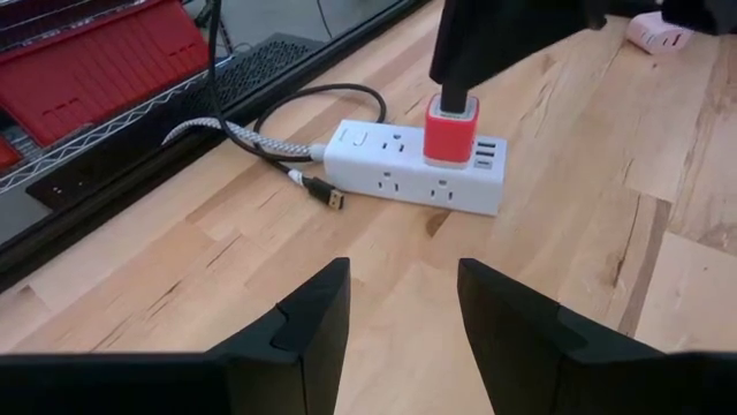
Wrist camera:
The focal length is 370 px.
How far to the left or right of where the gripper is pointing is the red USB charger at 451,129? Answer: right by 3.9 cm
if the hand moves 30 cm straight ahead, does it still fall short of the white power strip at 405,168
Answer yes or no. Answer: no
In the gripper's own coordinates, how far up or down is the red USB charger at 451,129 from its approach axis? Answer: up by 2.4 cm
